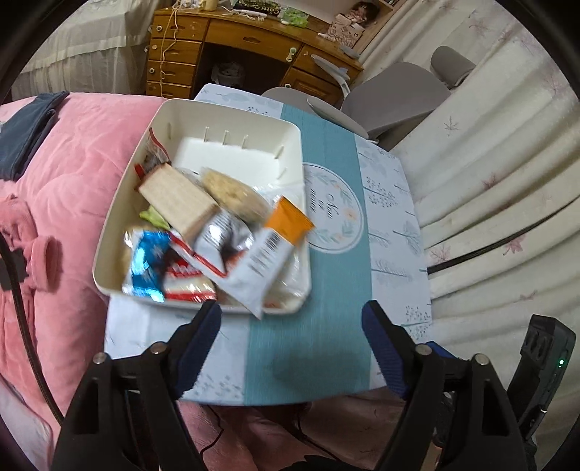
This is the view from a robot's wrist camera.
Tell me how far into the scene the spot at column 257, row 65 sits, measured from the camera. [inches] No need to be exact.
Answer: 48
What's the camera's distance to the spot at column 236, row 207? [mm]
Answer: 249
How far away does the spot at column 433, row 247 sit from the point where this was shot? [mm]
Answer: 513
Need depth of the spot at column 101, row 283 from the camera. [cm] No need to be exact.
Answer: 17
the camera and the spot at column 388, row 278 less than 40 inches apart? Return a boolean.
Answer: true
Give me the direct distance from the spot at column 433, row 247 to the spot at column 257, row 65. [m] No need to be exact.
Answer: 1.61
